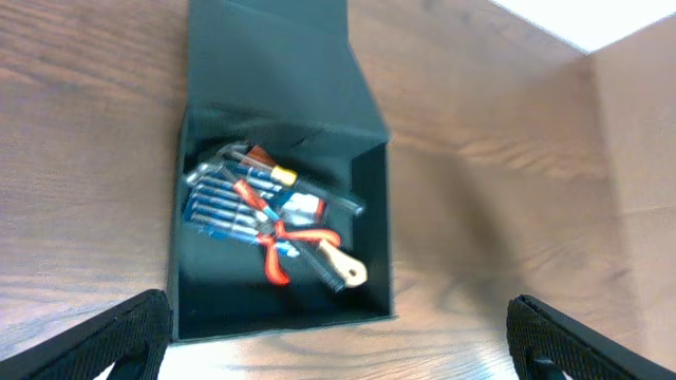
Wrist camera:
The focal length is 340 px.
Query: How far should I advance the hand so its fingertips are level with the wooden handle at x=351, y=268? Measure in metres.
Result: 0.217 m
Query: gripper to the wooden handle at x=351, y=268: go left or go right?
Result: right
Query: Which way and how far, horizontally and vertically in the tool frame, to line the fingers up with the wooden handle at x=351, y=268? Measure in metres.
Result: 0.011 m right, 0.160 m down
